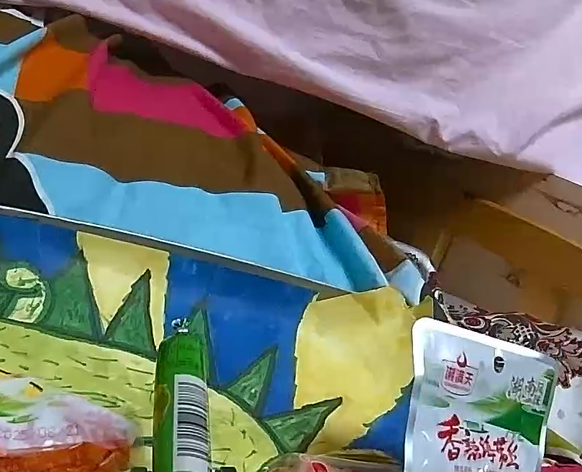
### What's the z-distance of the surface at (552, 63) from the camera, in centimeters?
approx. 60.6 centimeters

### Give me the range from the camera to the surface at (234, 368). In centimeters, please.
approx. 27.8 centimeters

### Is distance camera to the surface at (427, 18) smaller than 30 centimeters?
nope

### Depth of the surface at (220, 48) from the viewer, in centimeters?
approx. 49.1 centimeters

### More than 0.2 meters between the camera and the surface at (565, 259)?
yep

